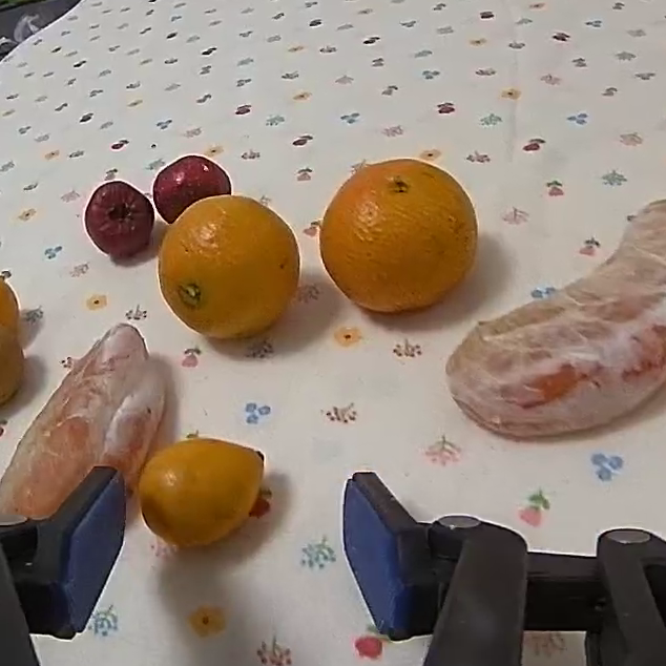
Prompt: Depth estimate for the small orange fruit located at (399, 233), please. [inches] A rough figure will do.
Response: about 8 inches

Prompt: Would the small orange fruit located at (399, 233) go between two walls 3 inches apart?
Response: yep

